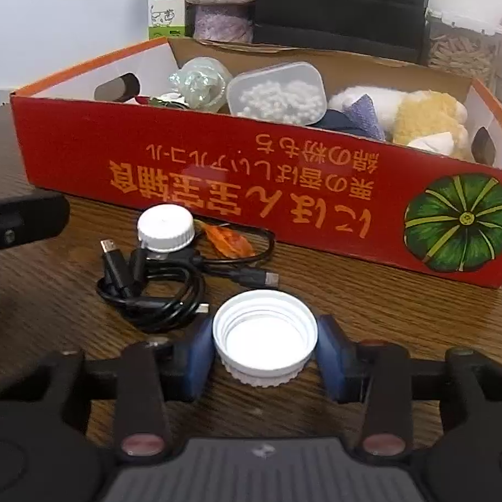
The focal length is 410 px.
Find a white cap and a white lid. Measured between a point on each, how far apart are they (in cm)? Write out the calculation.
White cap: pixel (164, 225), depth ~ 20.9 cm
White lid: pixel (265, 333), depth ~ 14.7 cm
Difference across the image ~ 6.6 cm
Depth difference = 20.9 - 14.7 = 6.2 cm
Total distance = sqrt(difference across the image**2 + depth difference**2) = sqrt(6.6**2 + 6.2**2) = 9.1 cm
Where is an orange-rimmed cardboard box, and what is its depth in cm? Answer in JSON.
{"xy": [397, 206], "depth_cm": 19.5}
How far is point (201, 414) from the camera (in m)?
0.145
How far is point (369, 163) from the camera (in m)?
0.187
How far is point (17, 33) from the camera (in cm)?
96.3
